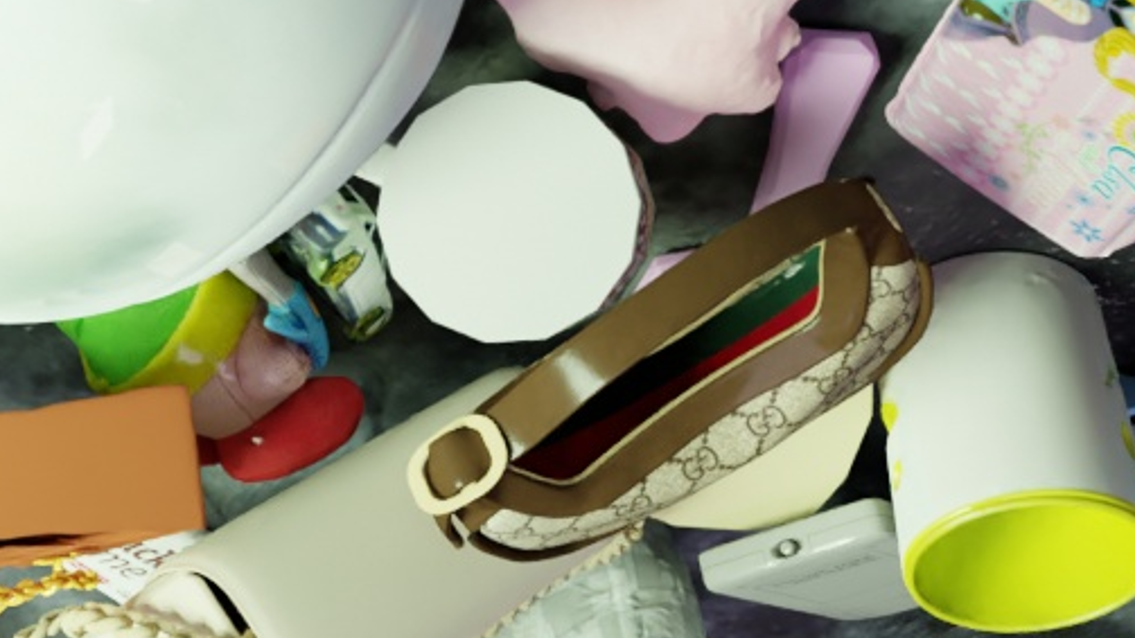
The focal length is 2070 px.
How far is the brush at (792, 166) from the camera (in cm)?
71.5
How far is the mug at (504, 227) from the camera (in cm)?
63.6
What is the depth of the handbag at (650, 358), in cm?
61.5
